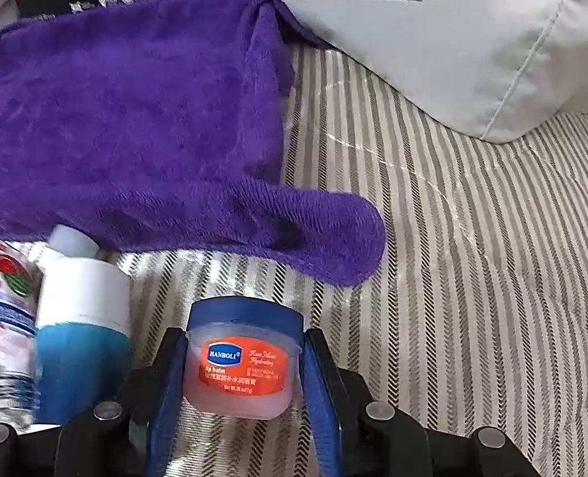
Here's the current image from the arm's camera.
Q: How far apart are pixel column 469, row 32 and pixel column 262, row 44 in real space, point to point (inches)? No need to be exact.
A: Between pixel column 469, row 32 and pixel column 262, row 44, the distance is 5 in.
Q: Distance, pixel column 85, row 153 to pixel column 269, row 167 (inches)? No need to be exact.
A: The actual distance between pixel column 85, row 153 and pixel column 269, row 167 is close to 5 in.
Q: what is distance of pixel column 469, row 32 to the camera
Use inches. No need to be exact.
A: Pixel column 469, row 32 sits 6 in from the camera.
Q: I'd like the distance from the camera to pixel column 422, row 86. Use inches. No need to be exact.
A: Measured from the camera, pixel column 422, row 86 is 8 in away.
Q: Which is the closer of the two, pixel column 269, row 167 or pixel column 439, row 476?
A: Between pixel column 439, row 476 and pixel column 269, row 167, the nearer to the camera turns out to be pixel column 439, row 476.
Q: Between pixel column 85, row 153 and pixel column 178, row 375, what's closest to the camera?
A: Between pixel column 85, row 153 and pixel column 178, row 375, the one that comes first in depth is pixel column 178, row 375.
